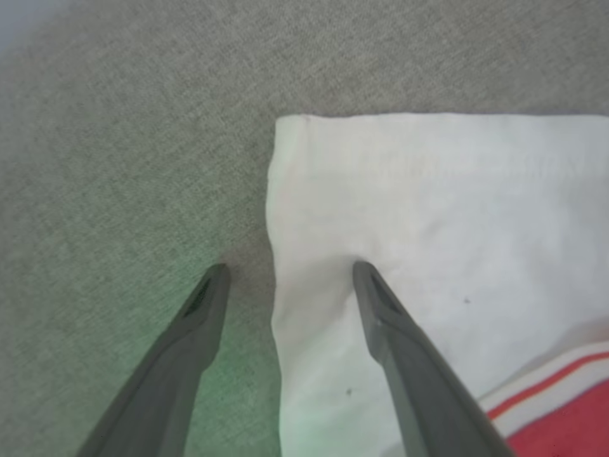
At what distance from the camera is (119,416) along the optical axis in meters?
0.054

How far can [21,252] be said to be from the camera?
0.109 m

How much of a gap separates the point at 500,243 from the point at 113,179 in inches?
5.43

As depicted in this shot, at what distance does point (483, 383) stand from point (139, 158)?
0.486ft

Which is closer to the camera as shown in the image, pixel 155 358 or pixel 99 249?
pixel 155 358

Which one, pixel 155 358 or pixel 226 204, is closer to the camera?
pixel 155 358

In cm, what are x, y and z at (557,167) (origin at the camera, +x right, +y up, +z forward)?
(8.8, 2.1, 10.7)

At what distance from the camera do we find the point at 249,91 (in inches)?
4.18

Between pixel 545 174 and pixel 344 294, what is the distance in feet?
0.267

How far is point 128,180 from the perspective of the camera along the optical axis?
10.8cm

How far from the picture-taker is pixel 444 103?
0.107 meters

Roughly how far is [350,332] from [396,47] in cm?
10.1

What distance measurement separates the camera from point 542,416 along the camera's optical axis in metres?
0.116

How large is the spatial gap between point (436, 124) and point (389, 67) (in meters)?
0.025

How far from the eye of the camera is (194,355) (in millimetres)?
73

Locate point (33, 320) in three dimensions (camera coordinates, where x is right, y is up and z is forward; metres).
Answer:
(-0.101, -0.035, 0.111)

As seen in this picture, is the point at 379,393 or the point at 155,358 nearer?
the point at 155,358

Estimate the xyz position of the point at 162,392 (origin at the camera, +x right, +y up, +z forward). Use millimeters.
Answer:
(-28, -33, 62)

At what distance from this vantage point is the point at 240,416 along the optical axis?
11.5 centimetres

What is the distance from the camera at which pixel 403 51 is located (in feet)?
0.348

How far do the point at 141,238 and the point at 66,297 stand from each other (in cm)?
3.6
